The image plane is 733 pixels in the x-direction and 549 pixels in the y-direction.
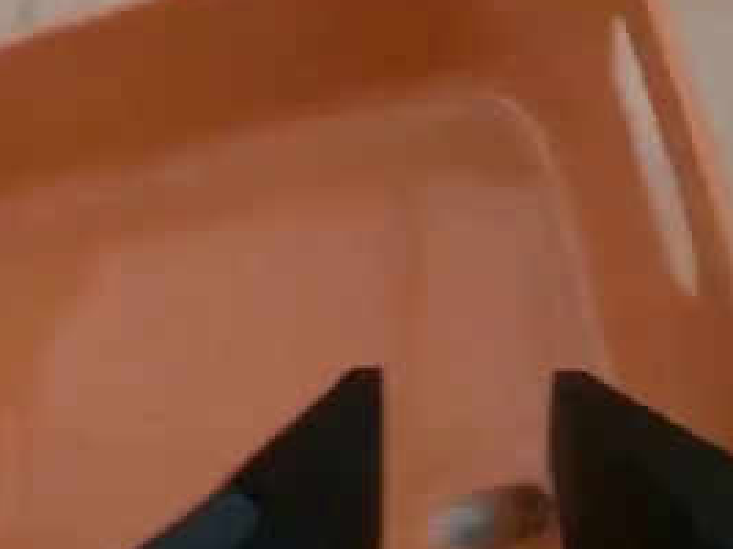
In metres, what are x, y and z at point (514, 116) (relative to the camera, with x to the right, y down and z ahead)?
(0.033, -0.035, 0.199)

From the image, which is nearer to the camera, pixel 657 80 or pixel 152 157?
pixel 657 80

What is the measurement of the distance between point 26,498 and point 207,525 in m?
0.151

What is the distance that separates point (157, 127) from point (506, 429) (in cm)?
10.6

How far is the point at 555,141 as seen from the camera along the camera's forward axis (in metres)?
0.189

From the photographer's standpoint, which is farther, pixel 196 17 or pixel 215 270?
pixel 215 270

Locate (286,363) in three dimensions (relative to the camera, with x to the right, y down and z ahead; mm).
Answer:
(-17, 19, 196)

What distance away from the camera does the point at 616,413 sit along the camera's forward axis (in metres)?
0.091

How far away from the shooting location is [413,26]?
0.189m

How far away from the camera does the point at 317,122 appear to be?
21.3cm

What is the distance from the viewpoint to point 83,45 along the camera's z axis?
0.187m

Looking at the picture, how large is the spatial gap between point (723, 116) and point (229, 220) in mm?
116

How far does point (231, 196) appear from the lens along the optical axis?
21.7 cm

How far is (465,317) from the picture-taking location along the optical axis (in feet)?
0.617

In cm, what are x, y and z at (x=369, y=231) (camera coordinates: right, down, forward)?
(0.1, -1.0, 20.1)

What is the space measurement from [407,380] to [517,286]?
0.030 meters

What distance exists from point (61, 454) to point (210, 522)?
14.6 centimetres

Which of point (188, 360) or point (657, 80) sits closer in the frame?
point (657, 80)

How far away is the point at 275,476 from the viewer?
3.01 inches

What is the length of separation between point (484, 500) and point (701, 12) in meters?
0.123

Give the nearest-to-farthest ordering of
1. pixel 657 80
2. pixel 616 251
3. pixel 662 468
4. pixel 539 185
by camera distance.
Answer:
pixel 662 468 → pixel 657 80 → pixel 616 251 → pixel 539 185

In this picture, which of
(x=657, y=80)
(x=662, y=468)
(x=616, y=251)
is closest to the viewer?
(x=662, y=468)

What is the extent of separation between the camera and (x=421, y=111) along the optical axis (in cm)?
20.5
